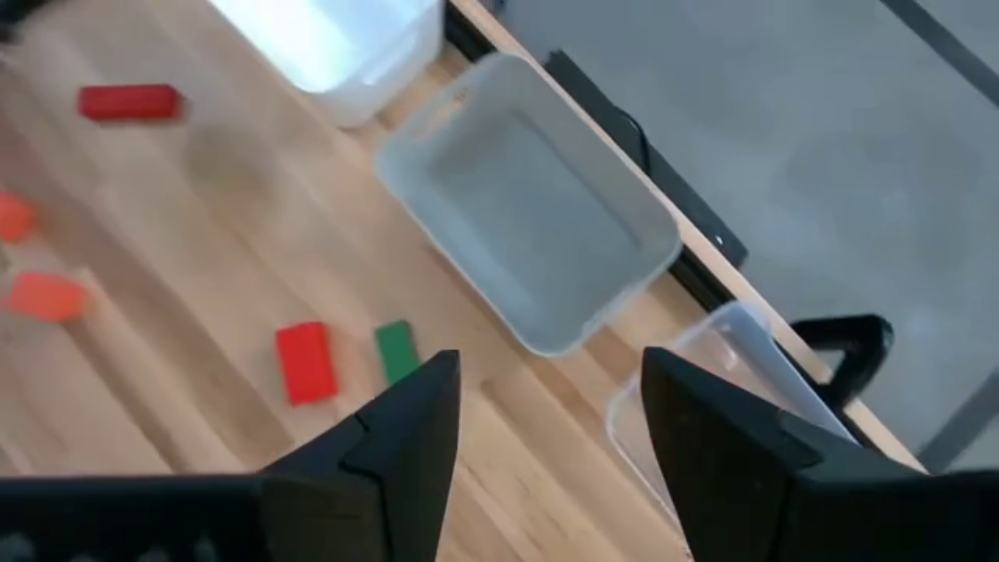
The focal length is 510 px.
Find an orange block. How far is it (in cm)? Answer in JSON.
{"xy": [47, 297], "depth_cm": 39.0}
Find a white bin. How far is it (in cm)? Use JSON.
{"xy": [348, 47], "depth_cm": 45.8}
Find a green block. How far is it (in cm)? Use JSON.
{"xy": [397, 345], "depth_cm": 40.2}
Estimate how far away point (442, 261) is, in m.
0.43
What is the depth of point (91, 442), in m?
0.40
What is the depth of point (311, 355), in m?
0.39
